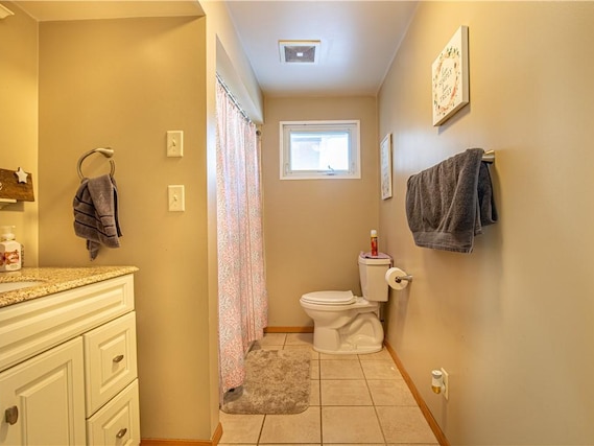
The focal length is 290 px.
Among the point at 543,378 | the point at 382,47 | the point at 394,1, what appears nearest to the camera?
the point at 543,378

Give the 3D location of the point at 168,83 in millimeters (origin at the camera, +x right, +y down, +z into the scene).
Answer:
(-592, -650, 1377)

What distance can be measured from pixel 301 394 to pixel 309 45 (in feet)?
7.42

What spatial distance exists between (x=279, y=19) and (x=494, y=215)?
163 centimetres

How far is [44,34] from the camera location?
1412mm

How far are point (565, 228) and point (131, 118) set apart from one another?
1659 millimetres

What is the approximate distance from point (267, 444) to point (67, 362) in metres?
0.96

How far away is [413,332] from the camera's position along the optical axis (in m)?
1.72

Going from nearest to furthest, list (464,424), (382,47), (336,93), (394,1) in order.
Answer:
(464,424)
(394,1)
(382,47)
(336,93)

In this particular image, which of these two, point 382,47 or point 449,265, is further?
point 382,47

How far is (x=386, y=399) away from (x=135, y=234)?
5.41 feet

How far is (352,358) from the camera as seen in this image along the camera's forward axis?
224 centimetres

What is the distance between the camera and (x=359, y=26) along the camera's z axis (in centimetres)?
180

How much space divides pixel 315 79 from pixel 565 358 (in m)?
2.42

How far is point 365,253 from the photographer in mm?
2621

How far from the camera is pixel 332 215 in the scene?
9.18ft

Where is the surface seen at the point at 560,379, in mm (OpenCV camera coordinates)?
(632, 376, 670)

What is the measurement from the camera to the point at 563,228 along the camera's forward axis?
2.16 feet

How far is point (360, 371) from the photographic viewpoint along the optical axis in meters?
2.04

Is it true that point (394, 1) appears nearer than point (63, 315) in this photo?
No

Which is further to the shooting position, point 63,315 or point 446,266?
point 446,266

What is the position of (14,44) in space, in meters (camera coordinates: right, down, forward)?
(-1.23, -0.78, 1.32)

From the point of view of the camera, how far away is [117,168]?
1.39 meters
